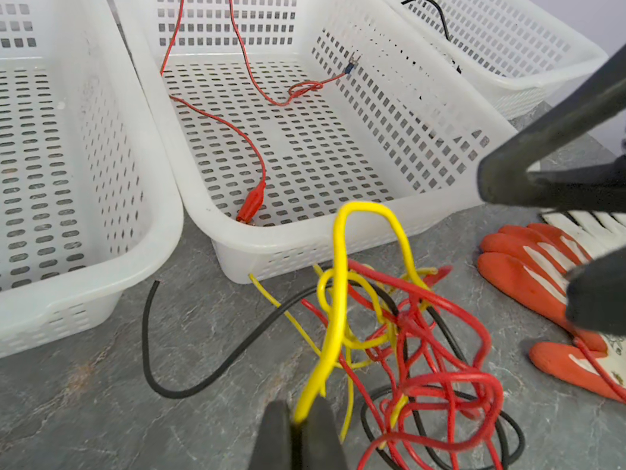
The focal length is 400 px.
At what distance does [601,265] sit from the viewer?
0.310 feet

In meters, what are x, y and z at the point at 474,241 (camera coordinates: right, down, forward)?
(0.153, 0.004, 0.395)

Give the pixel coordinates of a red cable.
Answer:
(251, 208)

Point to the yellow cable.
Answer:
(337,290)

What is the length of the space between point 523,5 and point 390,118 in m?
0.32

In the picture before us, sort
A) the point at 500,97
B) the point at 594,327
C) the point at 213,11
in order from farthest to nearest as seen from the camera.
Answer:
the point at 213,11 > the point at 500,97 > the point at 594,327

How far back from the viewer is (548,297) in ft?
1.14

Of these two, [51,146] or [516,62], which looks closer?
[51,146]

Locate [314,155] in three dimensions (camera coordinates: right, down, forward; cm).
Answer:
(0.1, -7.4, 39.1)

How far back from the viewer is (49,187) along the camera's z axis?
28.5 cm

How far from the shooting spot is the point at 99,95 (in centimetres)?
26.0

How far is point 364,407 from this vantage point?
0.27 m

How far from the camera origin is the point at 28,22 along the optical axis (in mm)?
338

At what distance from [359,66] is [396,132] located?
0.09 metres

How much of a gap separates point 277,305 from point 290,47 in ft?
1.08

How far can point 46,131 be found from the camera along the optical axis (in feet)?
1.03

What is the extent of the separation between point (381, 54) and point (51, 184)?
0.32m

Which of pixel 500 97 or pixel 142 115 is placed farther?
pixel 500 97

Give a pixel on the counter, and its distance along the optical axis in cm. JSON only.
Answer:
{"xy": [19, 462], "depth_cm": 20.5}

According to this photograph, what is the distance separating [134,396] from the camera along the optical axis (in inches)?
9.29
